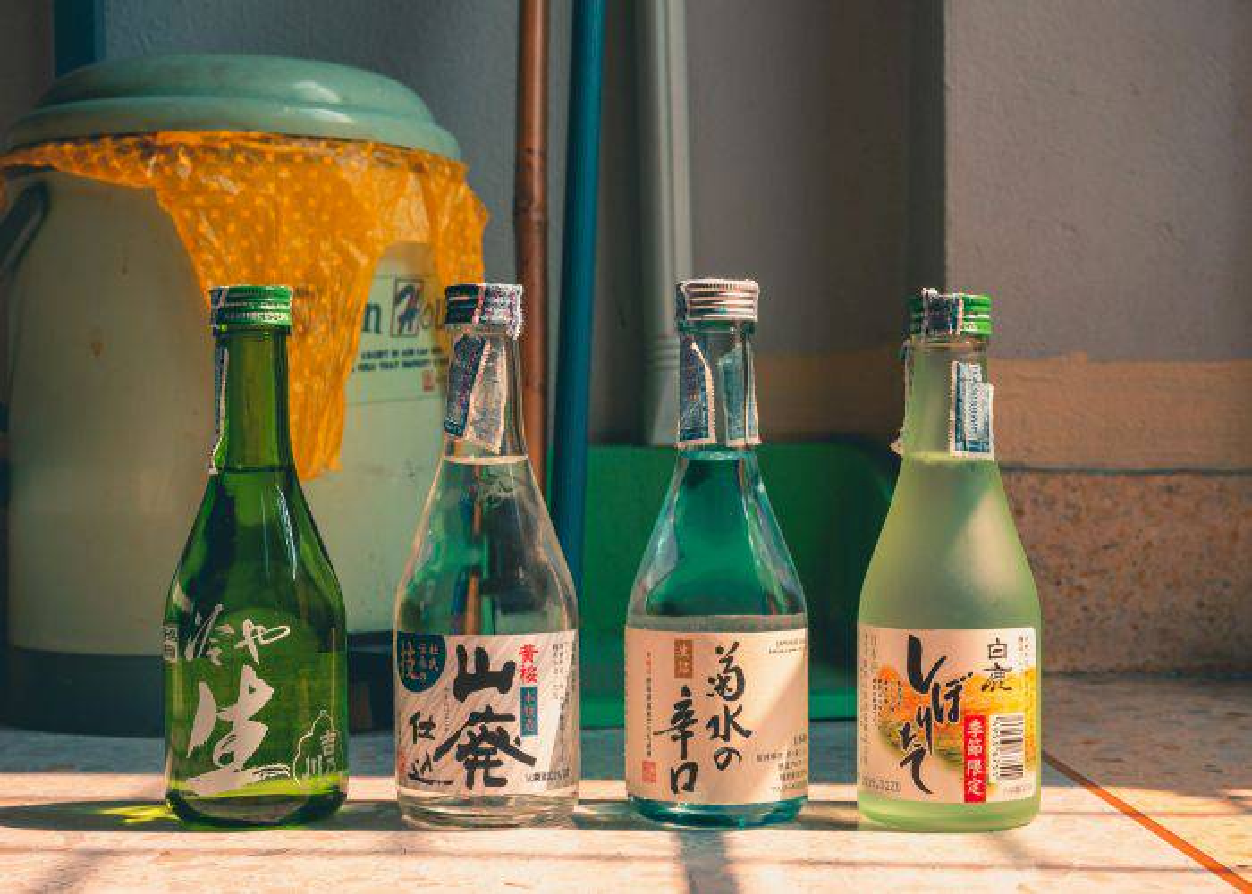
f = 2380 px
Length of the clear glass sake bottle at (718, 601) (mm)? 210 millimeters
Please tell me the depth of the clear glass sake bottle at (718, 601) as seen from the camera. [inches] 37.2 inches
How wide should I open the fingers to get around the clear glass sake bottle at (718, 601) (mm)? 67 millimeters
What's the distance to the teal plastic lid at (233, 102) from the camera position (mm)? 1154 millimeters
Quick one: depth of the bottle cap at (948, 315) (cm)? 91.6 centimeters
